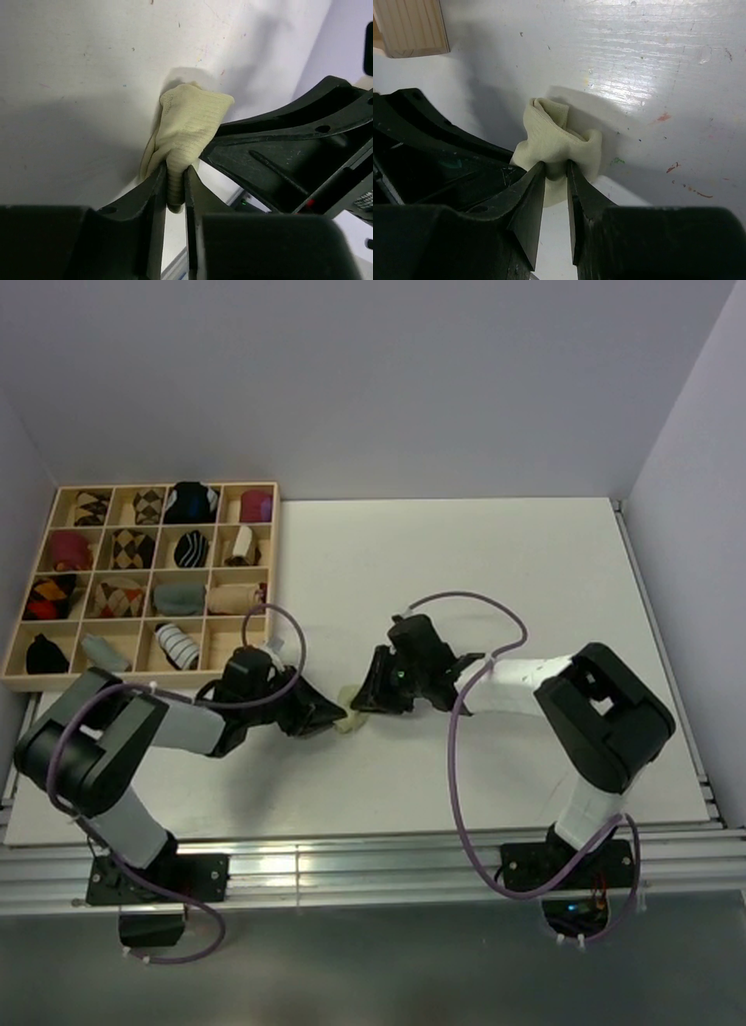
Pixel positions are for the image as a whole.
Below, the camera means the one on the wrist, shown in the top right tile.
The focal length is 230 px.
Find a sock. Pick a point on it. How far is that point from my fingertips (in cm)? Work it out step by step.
Where the fingertips would meet: pixel (555, 167), depth ≈ 14.9 cm
Sock: pixel (556, 146), depth ≈ 13.4 cm
Ahead = object depth - fingertip depth = 13.4 - 14.9 = -1.5 cm
Right of the fingertips ≈ 0.1 cm
Down from the fingertips ≈ -1.4 cm
Distance = √(ahead² + right² + down²) = √((-1.5)² + 0.1² + (-1.4)²) = 2.1 cm
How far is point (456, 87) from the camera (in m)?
0.238
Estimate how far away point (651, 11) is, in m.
0.098
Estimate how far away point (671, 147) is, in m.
0.114
